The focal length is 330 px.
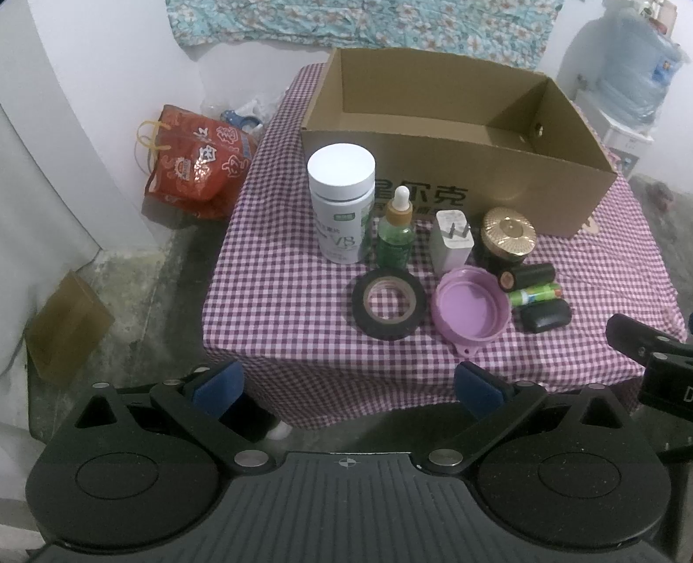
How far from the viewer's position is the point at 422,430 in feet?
2.33

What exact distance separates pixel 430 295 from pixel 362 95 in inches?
11.87

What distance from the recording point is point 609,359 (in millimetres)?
245

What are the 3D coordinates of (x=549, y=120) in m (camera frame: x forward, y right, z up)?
(0.342, 0.273, 0.219)

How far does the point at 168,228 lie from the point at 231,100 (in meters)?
0.54

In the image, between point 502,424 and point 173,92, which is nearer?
point 502,424

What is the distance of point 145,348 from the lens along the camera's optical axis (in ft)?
2.48

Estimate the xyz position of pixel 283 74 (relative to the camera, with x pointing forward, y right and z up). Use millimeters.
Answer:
(956, -219, 714)

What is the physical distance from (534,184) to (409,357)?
0.645 feet

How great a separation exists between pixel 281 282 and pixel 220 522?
269mm

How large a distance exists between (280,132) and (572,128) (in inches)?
15.15

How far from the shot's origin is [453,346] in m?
0.27

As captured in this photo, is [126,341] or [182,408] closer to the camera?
[182,408]

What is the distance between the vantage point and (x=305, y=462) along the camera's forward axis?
0.193 feet

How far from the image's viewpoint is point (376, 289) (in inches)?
11.33

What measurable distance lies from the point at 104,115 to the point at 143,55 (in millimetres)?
242

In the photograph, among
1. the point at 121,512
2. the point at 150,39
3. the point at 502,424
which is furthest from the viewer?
the point at 150,39

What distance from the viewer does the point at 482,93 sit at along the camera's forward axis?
37.4 centimetres

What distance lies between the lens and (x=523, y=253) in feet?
0.87

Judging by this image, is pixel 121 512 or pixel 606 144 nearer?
pixel 121 512

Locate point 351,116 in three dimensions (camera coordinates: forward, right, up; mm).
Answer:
(432, 6, 238)

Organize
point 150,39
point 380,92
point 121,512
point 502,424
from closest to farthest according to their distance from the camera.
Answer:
point 121,512 < point 502,424 < point 380,92 < point 150,39

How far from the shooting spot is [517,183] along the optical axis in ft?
0.87
